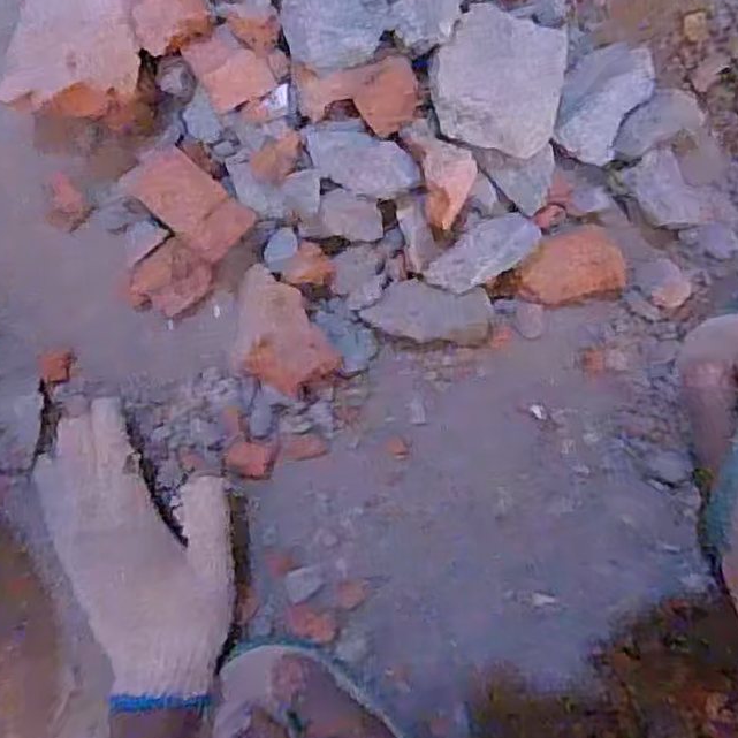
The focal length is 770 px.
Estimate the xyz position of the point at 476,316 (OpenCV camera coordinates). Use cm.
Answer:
(7.0, -3.8, 51.8)

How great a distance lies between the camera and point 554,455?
0.549 m

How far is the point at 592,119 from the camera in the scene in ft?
1.583

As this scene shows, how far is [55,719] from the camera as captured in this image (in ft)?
1.851

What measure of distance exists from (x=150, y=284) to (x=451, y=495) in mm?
245

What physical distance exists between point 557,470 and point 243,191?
28.0 centimetres

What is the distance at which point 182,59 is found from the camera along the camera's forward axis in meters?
0.449

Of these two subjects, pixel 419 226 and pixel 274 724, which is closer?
pixel 419 226

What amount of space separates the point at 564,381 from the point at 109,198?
1.085ft

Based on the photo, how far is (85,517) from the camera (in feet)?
1.657

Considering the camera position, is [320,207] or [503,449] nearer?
[320,207]

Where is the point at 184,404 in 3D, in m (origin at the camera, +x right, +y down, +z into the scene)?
(-0.124, 0.021, 0.526)

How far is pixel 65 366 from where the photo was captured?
0.515m

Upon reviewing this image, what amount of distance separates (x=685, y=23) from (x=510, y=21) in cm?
13.7

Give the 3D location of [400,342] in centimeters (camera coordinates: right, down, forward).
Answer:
(2.0, -2.1, 51.8)

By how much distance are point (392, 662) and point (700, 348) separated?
11.31 inches

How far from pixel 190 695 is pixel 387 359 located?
0.755 ft

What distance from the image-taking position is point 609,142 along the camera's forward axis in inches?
19.07

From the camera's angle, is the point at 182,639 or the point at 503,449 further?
the point at 503,449

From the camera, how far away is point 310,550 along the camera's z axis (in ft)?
1.788

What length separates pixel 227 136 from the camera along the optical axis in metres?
0.483
